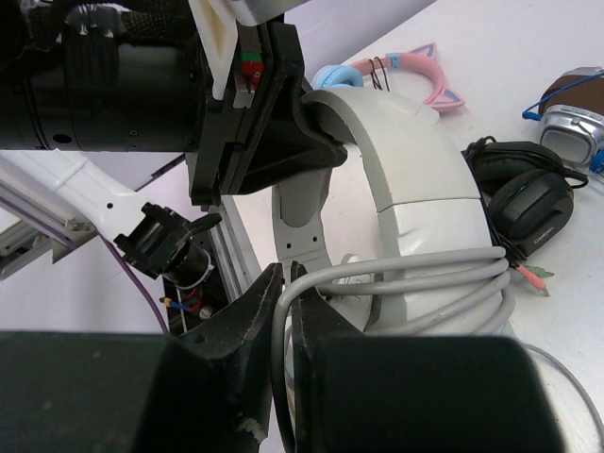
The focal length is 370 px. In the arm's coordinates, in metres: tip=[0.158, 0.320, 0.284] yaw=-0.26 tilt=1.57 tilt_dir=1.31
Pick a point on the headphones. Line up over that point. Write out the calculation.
Headphones: at (523, 175)
Going straight down, the gripper lands at: (409, 417)
Gap right in the image ~ 0.153 m
Gap up in the image ~ 0.177 m
Image right, in the arm's axes = (cos(yaw), sin(yaw)) = (cos(-0.26), sin(-0.26)) = (0.966, -0.257)
Image up, in the arm's axes = (-sin(yaw), cos(yaw)) = (0.257, 0.966)
Move = gap right * image right + gap up * image up = 0.153 * (0.966, -0.257) + 0.177 * (0.257, 0.966) = (0.193, 0.132) m
Target = tip + move = (0.158, 0.320) + (0.193, 0.132) = (0.351, 0.452) m
Distance to move = sqrt(0.193**2 + 0.132**2) = 0.234 m
Lined up before moving (within 0.02 m)? 0.234 >= 0.02, so no
